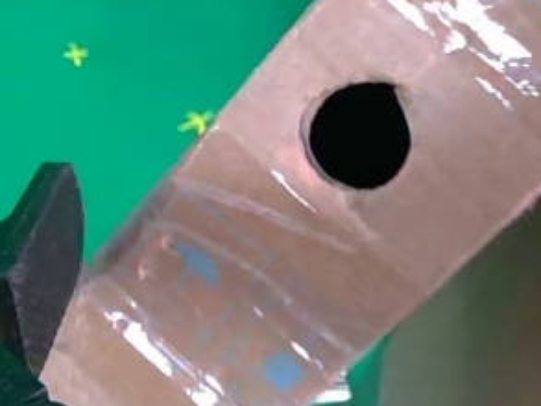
<question>The surface at (192, 6): less than 20 centimeters from camera?</question>
<answer>No.</answer>
<question>Checking: how far is the surface at (13, 253) from my camera right now?</question>
<answer>Roughly 12.0 centimeters.</answer>
<question>What is the depth value of the surface at (85, 157)?</question>
<answer>Roughly 41.1 centimeters.</answer>
